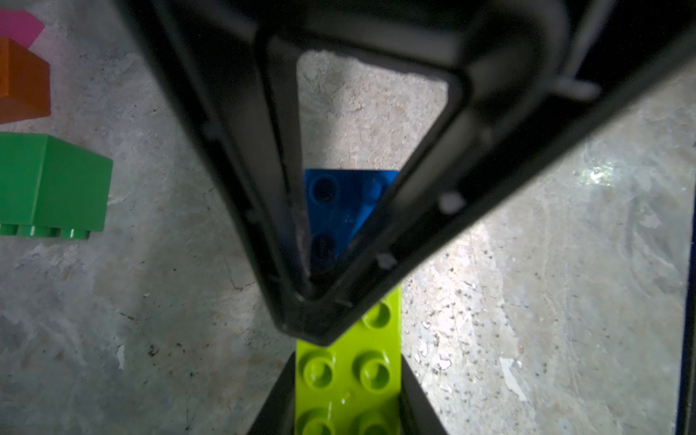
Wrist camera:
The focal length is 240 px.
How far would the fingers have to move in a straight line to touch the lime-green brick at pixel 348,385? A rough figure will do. 1in
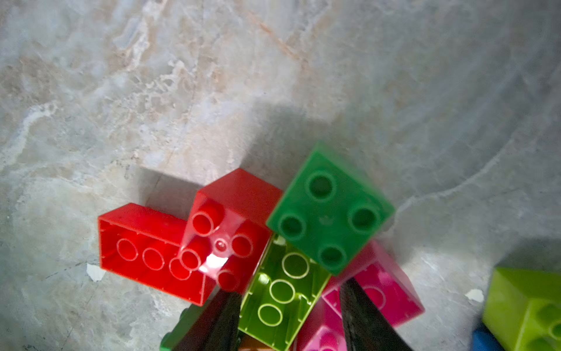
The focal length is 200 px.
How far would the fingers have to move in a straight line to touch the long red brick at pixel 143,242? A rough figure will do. 3in
